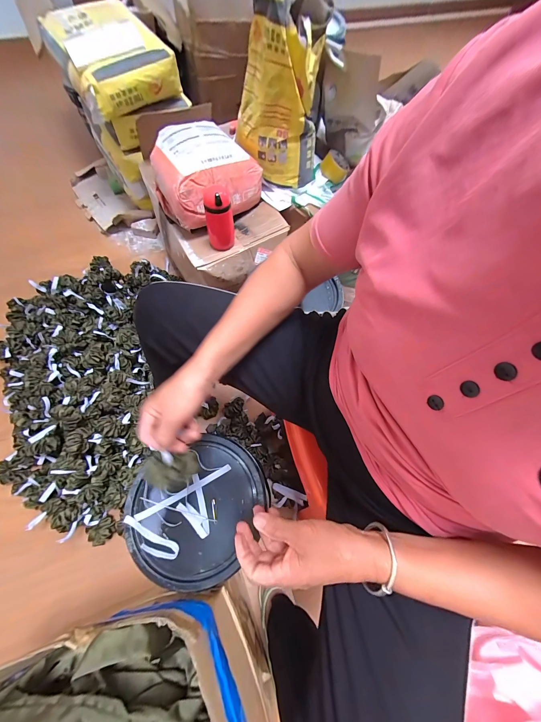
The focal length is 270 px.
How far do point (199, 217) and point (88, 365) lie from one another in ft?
1.682

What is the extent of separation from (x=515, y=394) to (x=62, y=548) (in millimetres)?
981

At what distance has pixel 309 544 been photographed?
0.264m

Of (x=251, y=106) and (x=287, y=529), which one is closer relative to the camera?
(x=287, y=529)

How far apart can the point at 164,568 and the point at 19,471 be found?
0.559 m

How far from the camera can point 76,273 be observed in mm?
1128

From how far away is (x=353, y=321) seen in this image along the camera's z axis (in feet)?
0.976

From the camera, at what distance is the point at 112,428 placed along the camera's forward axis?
688 mm

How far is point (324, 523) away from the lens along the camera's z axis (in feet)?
0.918

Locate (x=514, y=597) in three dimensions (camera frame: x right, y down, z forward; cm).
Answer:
(21.4, 20.8, 23.8)

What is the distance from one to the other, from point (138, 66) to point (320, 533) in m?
1.193

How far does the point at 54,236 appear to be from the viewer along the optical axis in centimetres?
112.1

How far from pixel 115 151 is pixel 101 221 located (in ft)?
0.991

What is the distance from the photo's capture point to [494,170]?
0.556ft

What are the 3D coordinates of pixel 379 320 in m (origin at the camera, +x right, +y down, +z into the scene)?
(0.098, -0.036, 0.244)

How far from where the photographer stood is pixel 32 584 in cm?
66.4

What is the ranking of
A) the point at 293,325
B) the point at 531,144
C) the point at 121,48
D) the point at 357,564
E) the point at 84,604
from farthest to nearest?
the point at 121,48
the point at 84,604
the point at 293,325
the point at 357,564
the point at 531,144

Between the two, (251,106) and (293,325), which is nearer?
(293,325)

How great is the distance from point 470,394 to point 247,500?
0.451 metres

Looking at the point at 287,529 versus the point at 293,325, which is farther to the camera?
the point at 293,325

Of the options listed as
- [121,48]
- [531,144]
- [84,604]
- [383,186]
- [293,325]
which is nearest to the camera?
[531,144]

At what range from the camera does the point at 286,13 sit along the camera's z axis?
21.56 inches

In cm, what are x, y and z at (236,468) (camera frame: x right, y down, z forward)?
(-6.8, 21.5, 54.3)
